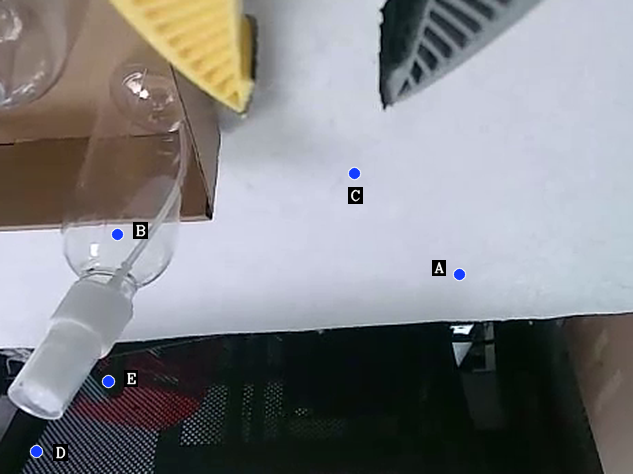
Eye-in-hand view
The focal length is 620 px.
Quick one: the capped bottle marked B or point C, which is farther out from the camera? point C
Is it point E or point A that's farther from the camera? point E
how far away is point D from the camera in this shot 53.0 centimetres
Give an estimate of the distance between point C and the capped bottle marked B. 11.7 centimetres
